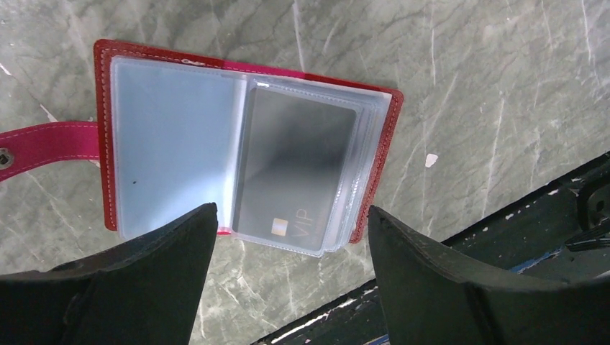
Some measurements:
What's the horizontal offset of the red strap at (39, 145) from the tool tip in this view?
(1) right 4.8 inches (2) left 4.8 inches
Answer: (2) left 4.8 inches
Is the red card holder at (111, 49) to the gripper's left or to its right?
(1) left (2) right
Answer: (1) left
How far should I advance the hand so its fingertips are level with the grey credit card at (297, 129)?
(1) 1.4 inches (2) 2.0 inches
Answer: (1) 1.4 inches
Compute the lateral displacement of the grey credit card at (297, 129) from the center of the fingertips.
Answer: right 0.1 inches
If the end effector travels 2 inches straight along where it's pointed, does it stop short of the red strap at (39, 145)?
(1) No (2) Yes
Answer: (1) No
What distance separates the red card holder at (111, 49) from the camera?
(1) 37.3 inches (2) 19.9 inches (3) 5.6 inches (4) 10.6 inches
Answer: (3) 5.6 inches
